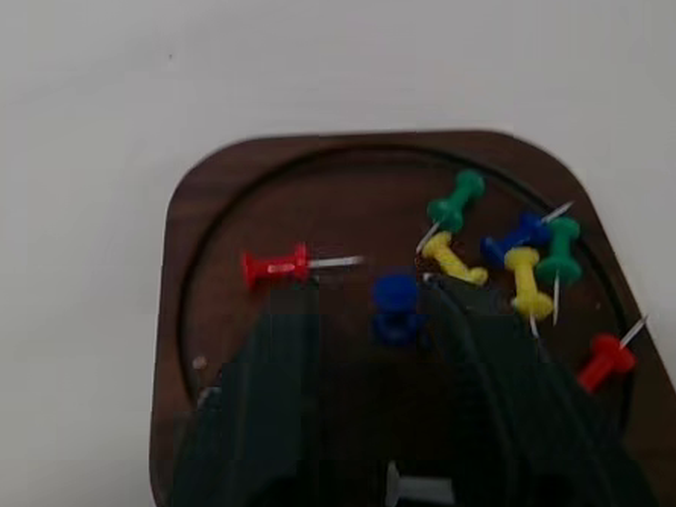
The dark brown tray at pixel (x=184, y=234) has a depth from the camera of 129 mm.
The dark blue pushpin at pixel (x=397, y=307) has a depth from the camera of 114 mm.
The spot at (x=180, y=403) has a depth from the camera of 109 mm.
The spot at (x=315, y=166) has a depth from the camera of 147 mm.
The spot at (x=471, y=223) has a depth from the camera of 145 mm.
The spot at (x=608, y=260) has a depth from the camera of 141 mm.
